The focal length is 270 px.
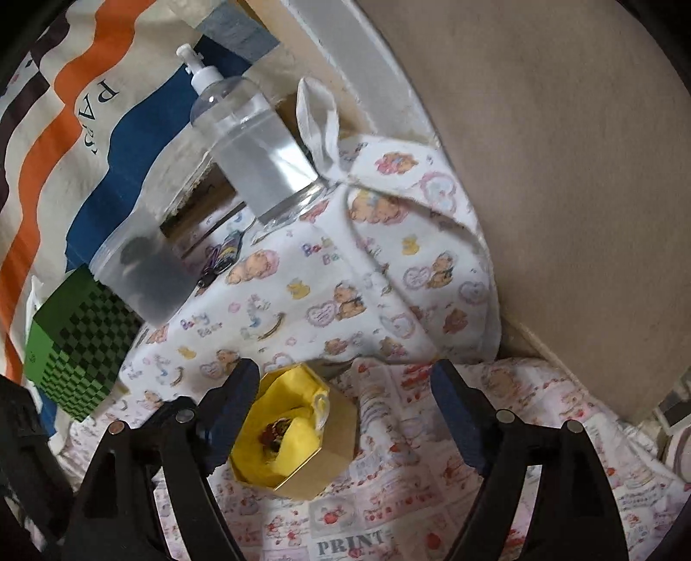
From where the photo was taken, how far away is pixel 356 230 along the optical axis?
19.9 centimetres

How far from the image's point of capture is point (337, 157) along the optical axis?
18.2cm

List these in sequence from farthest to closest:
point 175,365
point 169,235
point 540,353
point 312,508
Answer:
point 169,235 > point 175,365 > point 540,353 > point 312,508

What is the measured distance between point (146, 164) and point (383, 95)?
24.3cm

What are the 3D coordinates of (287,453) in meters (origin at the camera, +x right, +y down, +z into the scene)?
(-0.043, 0.120, 0.166)

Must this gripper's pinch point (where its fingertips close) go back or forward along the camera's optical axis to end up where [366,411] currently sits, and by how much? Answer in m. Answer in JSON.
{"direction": "forward", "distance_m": 0.075}

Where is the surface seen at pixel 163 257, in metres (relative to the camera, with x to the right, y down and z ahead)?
(-0.181, -0.034, 0.218)

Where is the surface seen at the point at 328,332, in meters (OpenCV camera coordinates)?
(-0.016, 0.039, 0.247)

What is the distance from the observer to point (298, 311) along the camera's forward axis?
0.227 m

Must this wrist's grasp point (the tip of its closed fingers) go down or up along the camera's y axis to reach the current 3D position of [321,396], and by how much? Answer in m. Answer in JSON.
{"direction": "down", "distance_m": 0.042}

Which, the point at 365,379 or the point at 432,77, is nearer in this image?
the point at 432,77

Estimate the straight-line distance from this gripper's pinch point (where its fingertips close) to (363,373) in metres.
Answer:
0.112

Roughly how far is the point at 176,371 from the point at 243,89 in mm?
280

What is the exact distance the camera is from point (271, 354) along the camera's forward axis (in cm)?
24.7

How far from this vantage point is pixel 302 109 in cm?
17.4

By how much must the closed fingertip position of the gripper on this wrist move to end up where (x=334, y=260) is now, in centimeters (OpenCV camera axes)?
(-1.0, -6.1, 8.2)

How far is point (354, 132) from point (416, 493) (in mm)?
320

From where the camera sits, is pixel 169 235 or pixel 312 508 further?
pixel 169 235

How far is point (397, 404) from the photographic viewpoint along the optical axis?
0.208 m

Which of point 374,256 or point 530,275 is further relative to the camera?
point 374,256

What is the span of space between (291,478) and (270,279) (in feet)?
0.501

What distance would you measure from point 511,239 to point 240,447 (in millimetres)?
286

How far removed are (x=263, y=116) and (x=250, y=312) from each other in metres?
0.170

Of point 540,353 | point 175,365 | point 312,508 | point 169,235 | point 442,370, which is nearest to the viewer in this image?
point 442,370

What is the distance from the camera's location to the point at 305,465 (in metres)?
0.152

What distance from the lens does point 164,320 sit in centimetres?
22.4

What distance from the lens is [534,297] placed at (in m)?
0.168
